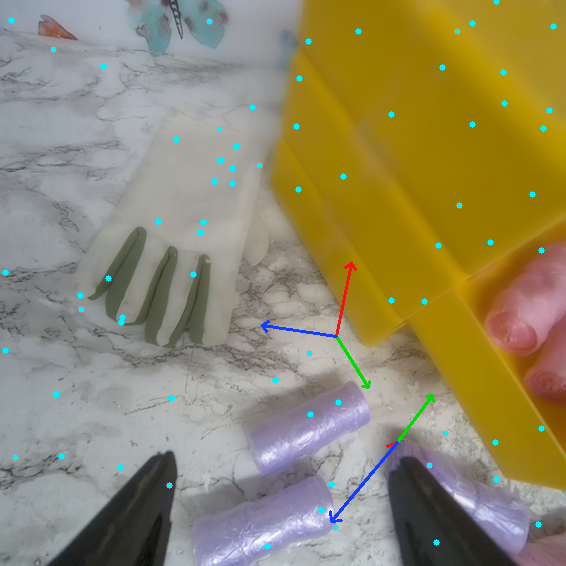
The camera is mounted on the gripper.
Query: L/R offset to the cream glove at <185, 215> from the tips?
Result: Looks like 10 centimetres left.
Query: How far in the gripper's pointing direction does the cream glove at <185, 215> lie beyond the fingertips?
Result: Around 27 centimetres forward.
